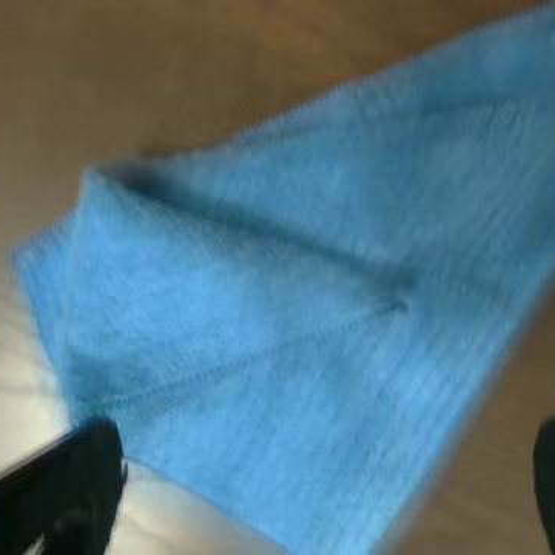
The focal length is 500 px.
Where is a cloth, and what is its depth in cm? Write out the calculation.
Location: (285, 279)
Edges: (292, 111), (426, 485)
Span in pixels = √((426 - 292)² + (485 - 111)²) = 397 px
Physical span ≈ 18.7 cm
Depth = focal length × physical span / span in pixels = 500 × 18.7 / 397 = 23.6 cm
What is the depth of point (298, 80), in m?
0.23
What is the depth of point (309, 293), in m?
0.23
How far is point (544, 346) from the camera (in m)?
0.24
